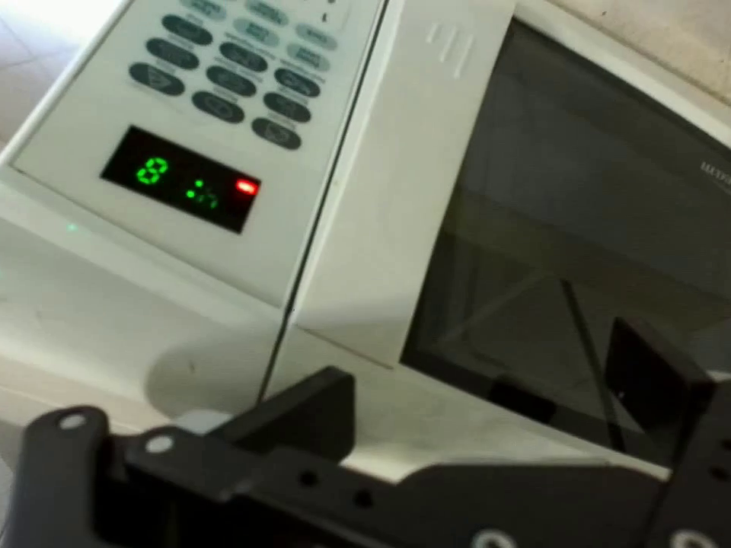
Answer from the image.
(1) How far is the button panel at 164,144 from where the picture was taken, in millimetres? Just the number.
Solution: 151
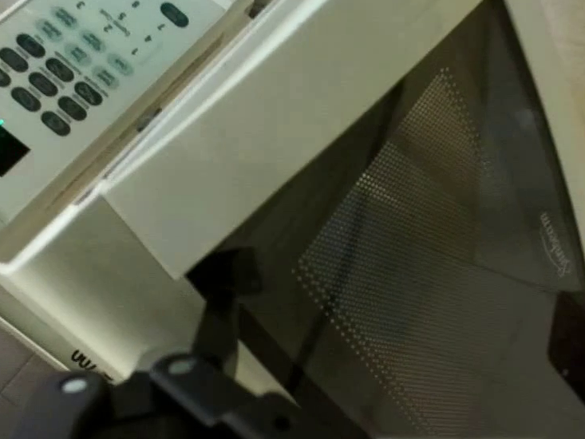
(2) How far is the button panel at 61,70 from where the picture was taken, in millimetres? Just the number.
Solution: 304
